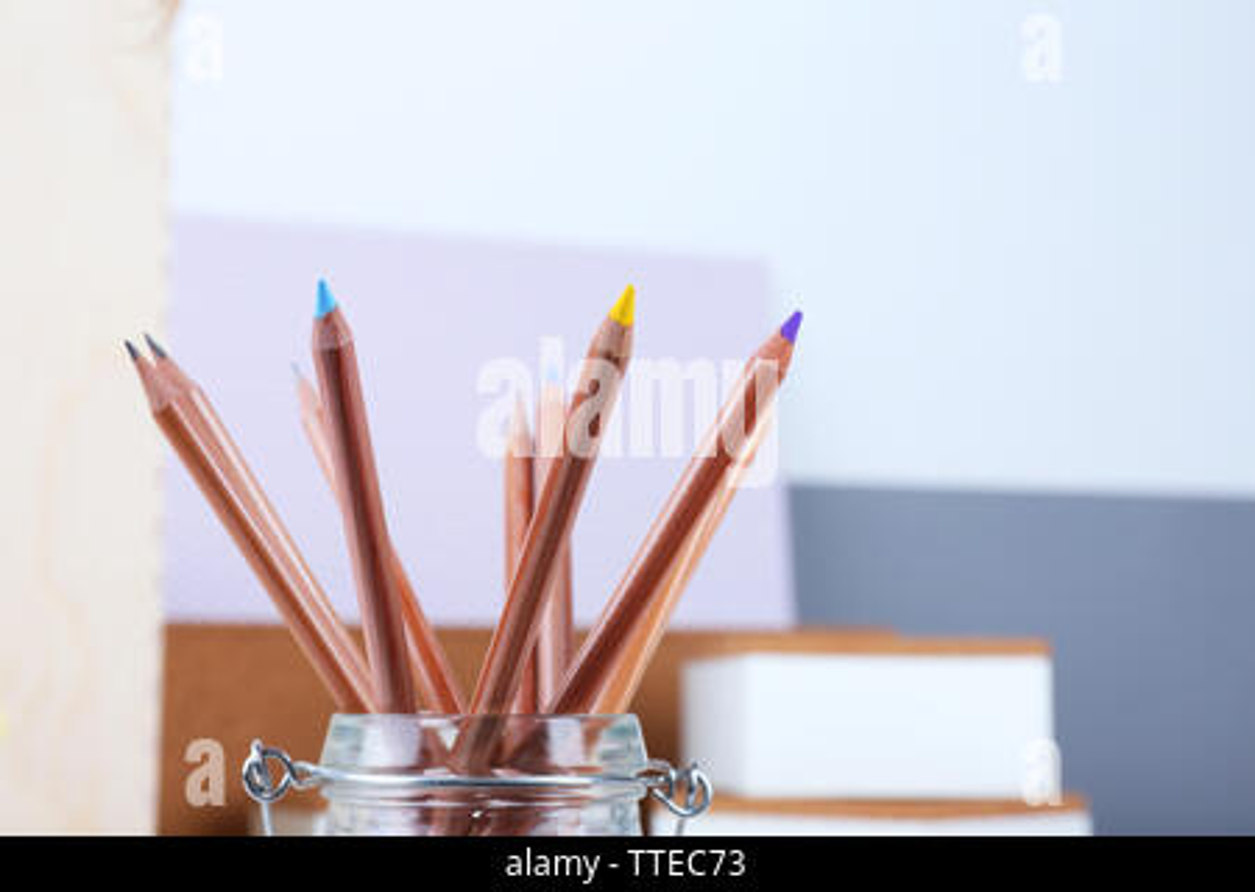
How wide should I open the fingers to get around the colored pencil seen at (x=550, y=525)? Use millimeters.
Just about 7 mm.

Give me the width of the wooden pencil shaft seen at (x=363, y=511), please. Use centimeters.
Just about 0.8 cm.

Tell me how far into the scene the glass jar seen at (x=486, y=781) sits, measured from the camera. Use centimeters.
It's roughly 46.3 cm from the lens.

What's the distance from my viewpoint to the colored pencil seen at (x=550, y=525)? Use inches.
Roughly 18.3 in.

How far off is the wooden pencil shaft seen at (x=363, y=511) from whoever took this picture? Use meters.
Looks like 0.465 m.

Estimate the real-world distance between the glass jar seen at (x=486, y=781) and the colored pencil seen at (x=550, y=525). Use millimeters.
52 mm

